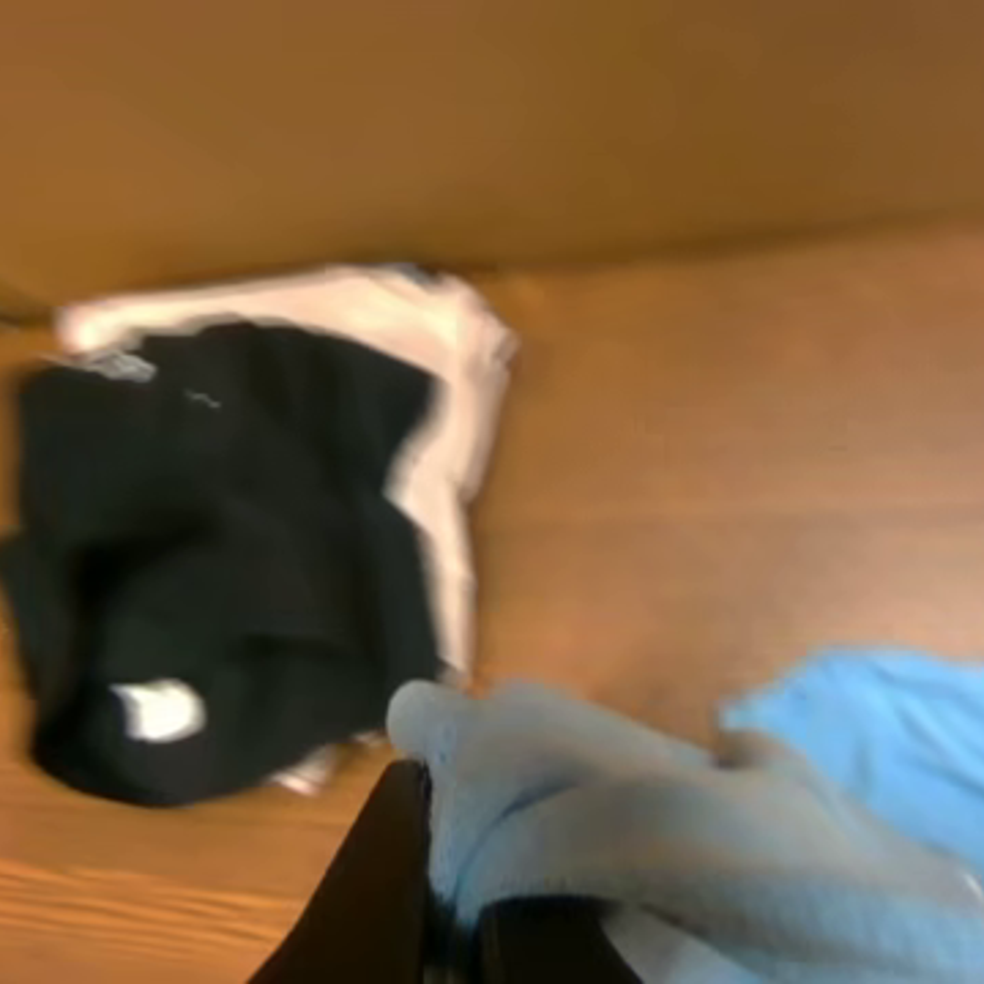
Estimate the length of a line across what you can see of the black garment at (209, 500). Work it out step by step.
Physical size ≈ 21.7 cm
Opposite edges: (205, 332), (218, 794)
Size in pixels = √((218 − 205)² + (794 − 332)²) = 462 px
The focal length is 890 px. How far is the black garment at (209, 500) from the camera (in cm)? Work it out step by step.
Distance = focal length × physical size / size in pixels = 890 × 21.7 / 462 = 41.8 cm
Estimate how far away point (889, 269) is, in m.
0.49
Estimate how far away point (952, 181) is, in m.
0.46
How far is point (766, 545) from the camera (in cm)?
46.7
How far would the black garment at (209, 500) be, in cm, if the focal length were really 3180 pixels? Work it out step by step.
Distance = focal length × physical size / size in pixels = 3180 × 21.7 / 462 = 149.4 cm
